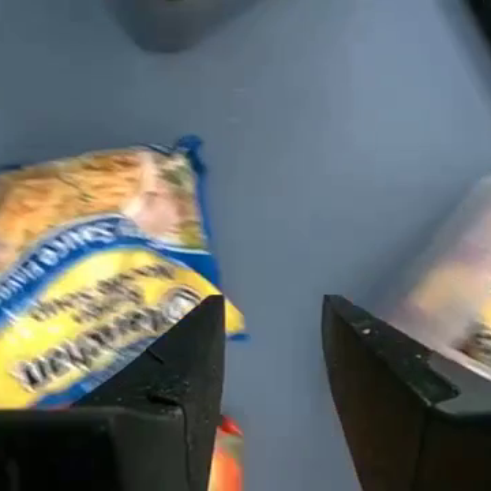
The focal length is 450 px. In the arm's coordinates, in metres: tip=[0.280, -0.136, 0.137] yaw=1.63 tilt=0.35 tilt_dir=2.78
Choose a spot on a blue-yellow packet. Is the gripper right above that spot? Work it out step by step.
Blue-yellow packet: at (82, 225)
Where the gripper would land: (222, 267)
Error right in the picture ≈ -0.067 m
Error up in the picture ≈ 0.023 m
Picture right, in the arm's axes = (cos(yaw), sin(yaw)) = (cos(1.63), sin(1.63)) = (-0.059, 0.998)
Picture up, in the arm's axes = (-sin(yaw), cos(yaw)) = (-0.998, -0.059)
Move = error right × picture right + error up × picture up = -0.067 × (-0.059, 0.998) + 0.023 × (-0.998, -0.059) = (-0.019, -0.068) m
Goal = tip + move = (0.280, -0.136) + (-0.019, -0.068) = (0.261, -0.204) m
Distance to move = √((-0.019)² + (-0.068)²) = 0.071 m
Lined up (within 0.02 m)? 0.071 ≥ 0.02, so no
